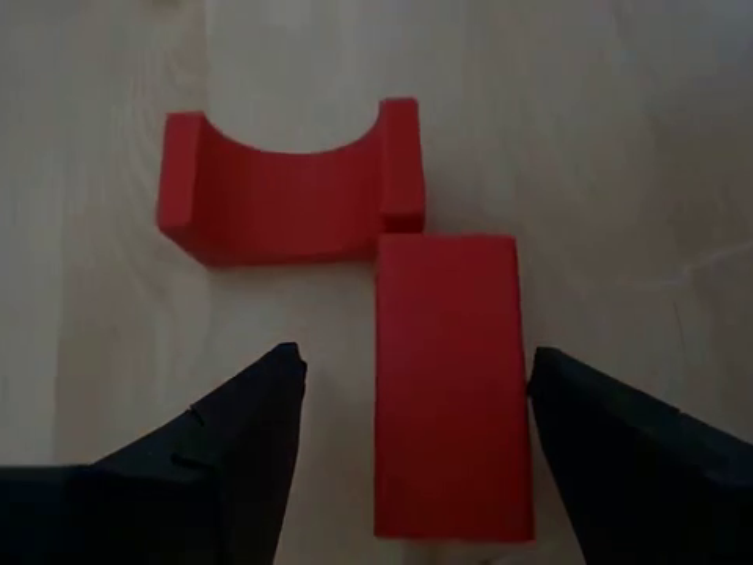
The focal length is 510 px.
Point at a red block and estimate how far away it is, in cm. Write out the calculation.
Pixel: (452, 452)
Endpoints: (377, 388), (524, 388)
Span in pixels = 524 − 377 = 147 px
Real span ≈ 2.8 cm
Depth = focal length × real span ÷ span in pixels = 510 × 2.8 ÷ 147 = 9.7 cm
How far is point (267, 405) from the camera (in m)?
0.079
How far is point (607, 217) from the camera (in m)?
0.140
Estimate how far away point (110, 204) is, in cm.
14.7
